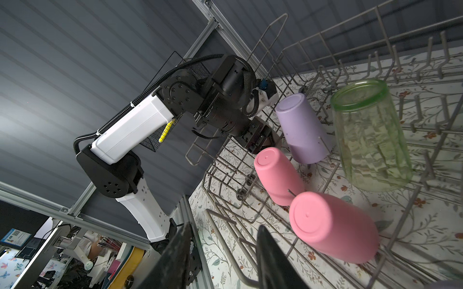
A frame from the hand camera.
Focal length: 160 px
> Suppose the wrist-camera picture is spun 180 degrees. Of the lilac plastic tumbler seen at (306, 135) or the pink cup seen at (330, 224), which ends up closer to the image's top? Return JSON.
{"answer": "the pink cup"}
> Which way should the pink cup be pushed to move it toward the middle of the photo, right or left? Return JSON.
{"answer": "left"}
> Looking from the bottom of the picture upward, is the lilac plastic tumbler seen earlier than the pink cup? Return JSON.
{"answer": "no"}
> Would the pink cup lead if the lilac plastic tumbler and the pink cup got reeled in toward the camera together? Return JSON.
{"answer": "yes"}
